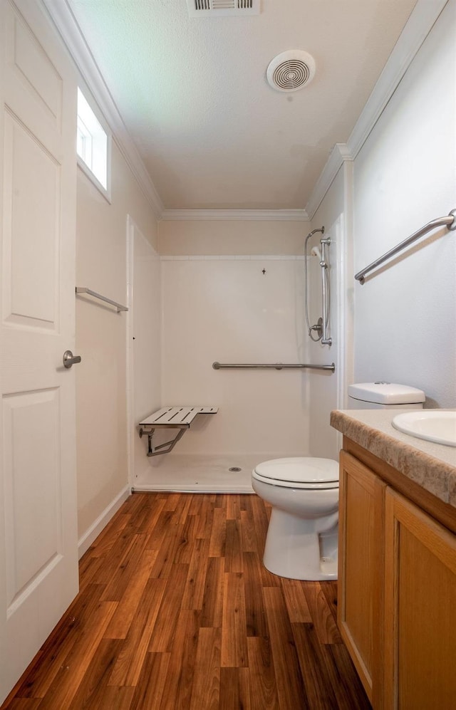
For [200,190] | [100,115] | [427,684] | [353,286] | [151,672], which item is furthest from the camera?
[200,190]

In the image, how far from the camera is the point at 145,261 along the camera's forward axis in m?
2.66

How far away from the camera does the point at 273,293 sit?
3.14m

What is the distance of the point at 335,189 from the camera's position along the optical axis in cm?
230

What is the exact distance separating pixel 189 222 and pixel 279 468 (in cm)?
235

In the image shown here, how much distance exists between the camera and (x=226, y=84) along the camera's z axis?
1.63 metres

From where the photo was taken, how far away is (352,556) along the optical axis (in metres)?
0.89

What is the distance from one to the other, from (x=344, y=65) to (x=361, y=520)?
1767 millimetres

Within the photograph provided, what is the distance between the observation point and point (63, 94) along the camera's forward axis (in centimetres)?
120

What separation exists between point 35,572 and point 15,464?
13.8 inches

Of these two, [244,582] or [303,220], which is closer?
[244,582]

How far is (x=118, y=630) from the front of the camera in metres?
1.14

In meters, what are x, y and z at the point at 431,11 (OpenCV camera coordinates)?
(0.68, -1.14, 1.20)

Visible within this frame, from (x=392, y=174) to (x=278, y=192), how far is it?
1.32 metres

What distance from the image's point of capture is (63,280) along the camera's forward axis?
1.21m

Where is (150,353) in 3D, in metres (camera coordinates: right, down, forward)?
(-0.60, -0.01, 2.81)

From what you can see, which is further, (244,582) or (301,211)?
(301,211)

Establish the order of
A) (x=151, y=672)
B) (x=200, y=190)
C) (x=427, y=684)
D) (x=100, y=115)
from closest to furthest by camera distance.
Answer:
1. (x=427, y=684)
2. (x=151, y=672)
3. (x=100, y=115)
4. (x=200, y=190)

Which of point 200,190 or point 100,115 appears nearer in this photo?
point 100,115

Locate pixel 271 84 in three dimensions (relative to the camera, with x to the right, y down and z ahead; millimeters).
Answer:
(197, -1217, 1616)

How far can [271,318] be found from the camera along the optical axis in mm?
3143

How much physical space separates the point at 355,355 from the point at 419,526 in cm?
153

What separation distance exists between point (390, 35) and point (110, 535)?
2467 millimetres
